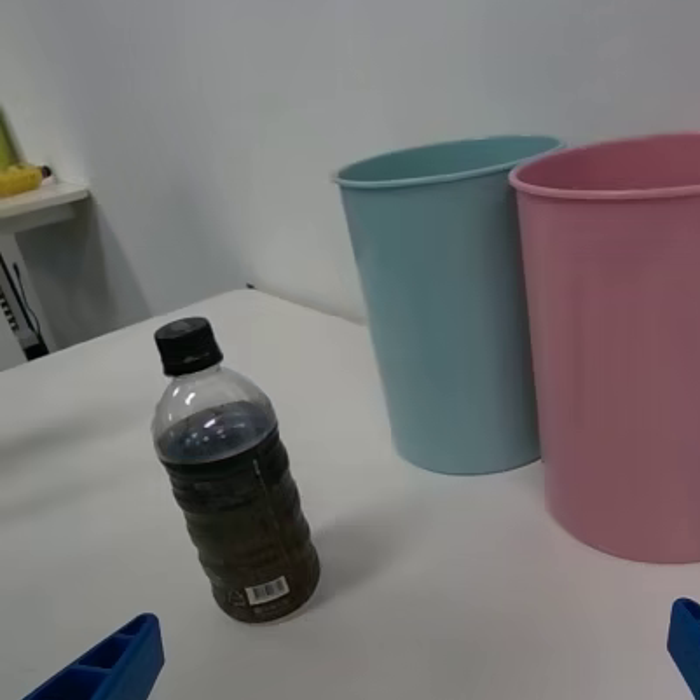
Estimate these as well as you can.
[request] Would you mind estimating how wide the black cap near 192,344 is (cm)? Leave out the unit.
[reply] 2.8
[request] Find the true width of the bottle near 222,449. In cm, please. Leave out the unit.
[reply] 6.3
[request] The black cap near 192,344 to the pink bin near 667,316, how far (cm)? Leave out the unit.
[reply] 23.6
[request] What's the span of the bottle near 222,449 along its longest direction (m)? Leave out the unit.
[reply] 0.182
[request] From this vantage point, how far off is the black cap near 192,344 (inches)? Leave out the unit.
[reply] 13.7
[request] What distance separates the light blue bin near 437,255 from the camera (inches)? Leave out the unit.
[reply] 17.3
